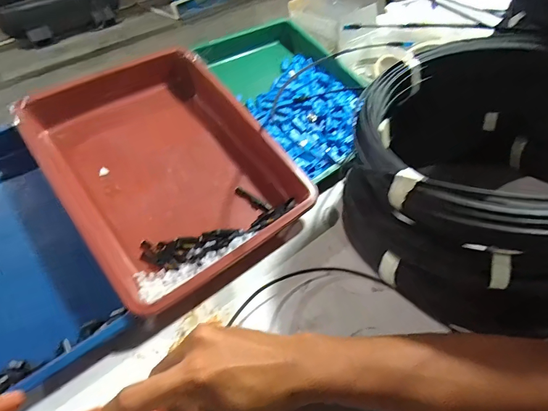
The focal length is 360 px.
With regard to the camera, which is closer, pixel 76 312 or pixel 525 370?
pixel 525 370

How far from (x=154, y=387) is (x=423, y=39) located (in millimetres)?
752

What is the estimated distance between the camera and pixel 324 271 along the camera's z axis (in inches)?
17.06

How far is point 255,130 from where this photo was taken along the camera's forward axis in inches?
20.28

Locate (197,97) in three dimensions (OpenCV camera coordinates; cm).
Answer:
(-12.1, -17.1, 57.8)

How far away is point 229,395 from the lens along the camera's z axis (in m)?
0.24

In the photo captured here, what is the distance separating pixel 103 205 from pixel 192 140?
153 millimetres

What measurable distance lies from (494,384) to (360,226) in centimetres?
18.1

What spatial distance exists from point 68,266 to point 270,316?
0.26m

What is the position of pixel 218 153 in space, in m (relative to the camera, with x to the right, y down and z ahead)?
(-0.082, -0.077, 0.535)

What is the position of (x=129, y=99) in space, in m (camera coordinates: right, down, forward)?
(-0.219, -0.161, 0.552)

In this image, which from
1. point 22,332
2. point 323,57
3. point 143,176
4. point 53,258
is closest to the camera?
point 22,332

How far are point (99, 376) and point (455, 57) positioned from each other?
0.56 m

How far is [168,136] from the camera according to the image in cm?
53.7

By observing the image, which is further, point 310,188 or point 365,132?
point 310,188

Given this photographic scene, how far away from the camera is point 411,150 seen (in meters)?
0.57

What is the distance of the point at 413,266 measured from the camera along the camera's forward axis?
344mm

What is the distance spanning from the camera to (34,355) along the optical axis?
392 mm

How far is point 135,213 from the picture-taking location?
0.48 metres

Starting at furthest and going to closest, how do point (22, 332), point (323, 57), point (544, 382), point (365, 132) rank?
point (323, 57) > point (22, 332) > point (365, 132) > point (544, 382)

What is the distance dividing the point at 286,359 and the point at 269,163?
0.30 m

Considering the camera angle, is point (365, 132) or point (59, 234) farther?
point (59, 234)

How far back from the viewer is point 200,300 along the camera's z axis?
0.43 meters
